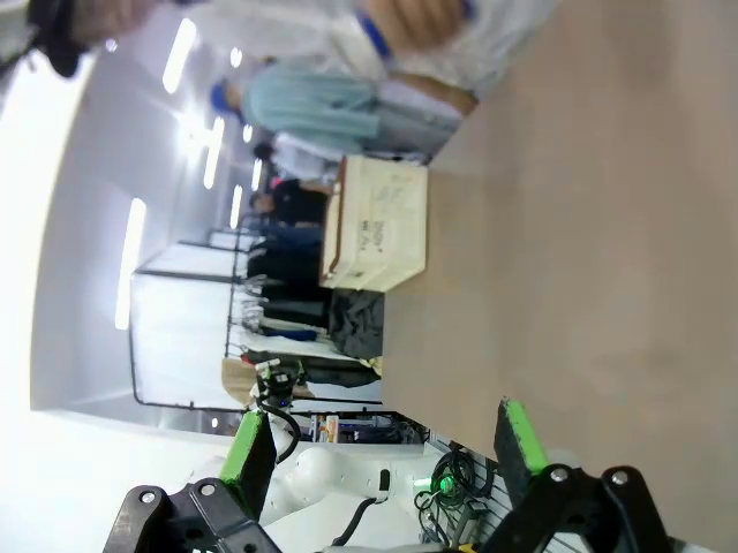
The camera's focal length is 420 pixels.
Q: Between the surface at column 99, row 478 and the surface at column 28, row 425, how far is it in m? Tell me briefly.
A: ~0.44m
Q: Between the surface at column 338, row 240 and the surface at column 713, row 115, how far is it in m? Tell me briefly.
A: ~0.77m
Q: Between the surface at column 212, row 401 and the surface at column 332, row 120, how far is it in m? Tell me briefly.
A: ~1.77m
Q: How do the surface at column 394, row 342 and the surface at column 332, row 120 compare, which is closer to the camera? Tell me briefly.
A: Going with the surface at column 394, row 342.
Q: Need the closer of the surface at column 212, row 401 and the surface at column 28, row 425 to the camera. Answer in a sentence.
A: It looks like the surface at column 28, row 425 is nearer.
Q: Find the distance between the surface at column 99, row 478 and the camera. (Unit: m) Tell me briefly.
A: Close to 1.49m.
Q: The surface at column 338, row 240 — depth in m? Tell me briefly.
A: 0.93m from the camera.
Q: What is the distance between the camera and the surface at column 713, row 115 in m? Answer in a sentence.
A: It's roughly 0.24m from the lens.
